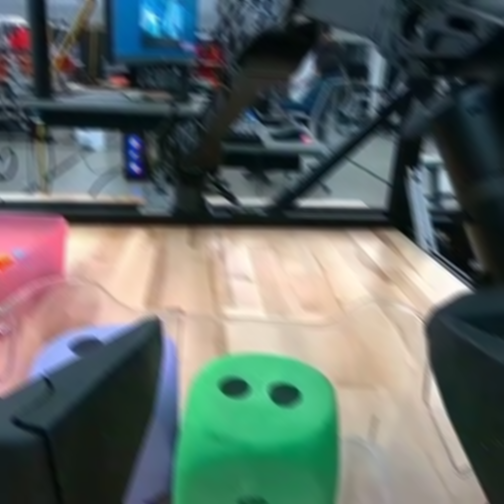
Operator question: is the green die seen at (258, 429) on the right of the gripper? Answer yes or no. no
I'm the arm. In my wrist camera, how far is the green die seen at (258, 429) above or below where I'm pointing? 9.3 cm down
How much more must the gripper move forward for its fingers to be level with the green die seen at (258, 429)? approx. 7.6 cm
